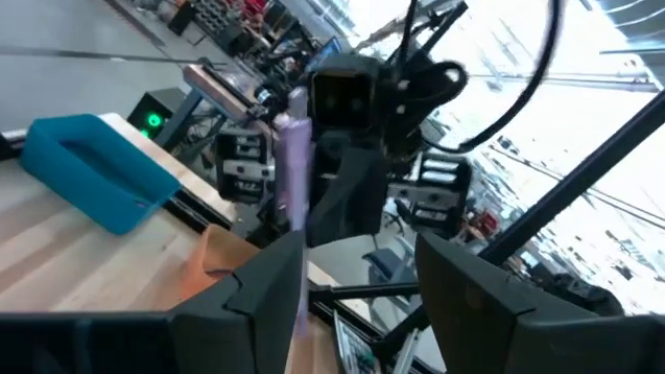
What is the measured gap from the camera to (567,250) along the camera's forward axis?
148.23 inches

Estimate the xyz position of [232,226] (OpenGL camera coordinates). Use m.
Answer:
(-0.202, -0.079, -0.683)

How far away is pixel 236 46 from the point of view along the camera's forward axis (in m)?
5.130

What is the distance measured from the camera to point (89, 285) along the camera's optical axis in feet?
1.299

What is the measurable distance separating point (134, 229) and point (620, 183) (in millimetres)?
4168

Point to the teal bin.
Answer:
[97, 170]

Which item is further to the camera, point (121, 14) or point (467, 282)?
point (121, 14)

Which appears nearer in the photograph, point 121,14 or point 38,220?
point 38,220

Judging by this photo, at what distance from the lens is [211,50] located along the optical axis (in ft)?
17.769

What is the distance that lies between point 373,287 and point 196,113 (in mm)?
1357

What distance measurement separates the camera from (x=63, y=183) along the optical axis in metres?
0.455

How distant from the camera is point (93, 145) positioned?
0.551 m

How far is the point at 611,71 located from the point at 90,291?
3418 mm

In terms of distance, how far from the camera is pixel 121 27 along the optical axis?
4.029 m

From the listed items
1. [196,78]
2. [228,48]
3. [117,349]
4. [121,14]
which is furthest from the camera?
[228,48]

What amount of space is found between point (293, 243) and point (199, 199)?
639mm

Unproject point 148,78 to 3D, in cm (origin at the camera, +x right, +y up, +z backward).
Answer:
(-187.6, 110.2, -344.5)

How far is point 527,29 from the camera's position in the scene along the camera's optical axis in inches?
127.39
